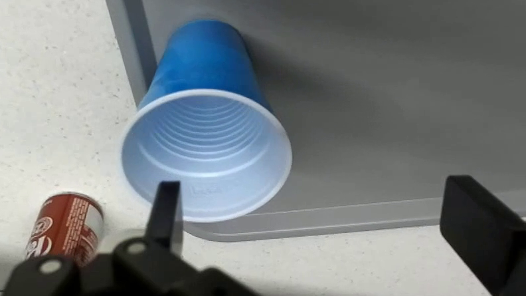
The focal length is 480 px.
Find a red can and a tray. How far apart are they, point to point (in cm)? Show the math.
Red can: pixel (68, 233), depth ≈ 40.2 cm
Tray: pixel (437, 23), depth ≈ 33.4 cm
Gap in the image plane ≈ 31.7 cm
Depth gap = 40.2 − 33.4 = 6.8 cm
Total distance = √(gap in the image plane² + depth gap²) = √(31.7² + 6.8²) = 32.4 cm
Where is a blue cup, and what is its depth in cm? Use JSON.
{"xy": [206, 138], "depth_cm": 31.8}
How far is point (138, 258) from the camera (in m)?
0.11
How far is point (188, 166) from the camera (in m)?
0.30
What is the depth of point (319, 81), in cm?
36.3
